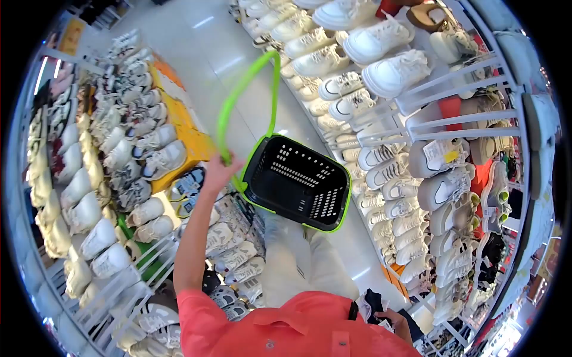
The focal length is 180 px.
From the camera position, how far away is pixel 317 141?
4.131 feet

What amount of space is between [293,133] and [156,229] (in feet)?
3.565

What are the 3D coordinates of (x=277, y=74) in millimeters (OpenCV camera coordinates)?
(-35, -379, 554)

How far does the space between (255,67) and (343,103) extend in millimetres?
419

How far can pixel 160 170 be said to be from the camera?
60.3 cm

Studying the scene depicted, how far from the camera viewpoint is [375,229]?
1.228 m

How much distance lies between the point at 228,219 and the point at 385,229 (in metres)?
1.078

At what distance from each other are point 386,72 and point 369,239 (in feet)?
4.313

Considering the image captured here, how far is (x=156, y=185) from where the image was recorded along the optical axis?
690 mm

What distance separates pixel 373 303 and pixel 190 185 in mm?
862

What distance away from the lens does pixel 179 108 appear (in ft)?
2.758

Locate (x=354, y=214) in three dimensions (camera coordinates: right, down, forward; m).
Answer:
(0.505, 0.230, 1.288)

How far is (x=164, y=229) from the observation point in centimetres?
65.1

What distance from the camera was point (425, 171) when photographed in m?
0.358

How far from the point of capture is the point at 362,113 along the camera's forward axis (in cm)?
67.4

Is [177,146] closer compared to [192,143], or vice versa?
[177,146]

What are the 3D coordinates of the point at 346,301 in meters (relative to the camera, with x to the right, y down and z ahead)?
(0.176, 0.352, 0.443)

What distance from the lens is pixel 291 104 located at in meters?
1.212

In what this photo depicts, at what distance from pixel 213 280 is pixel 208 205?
0.545 meters
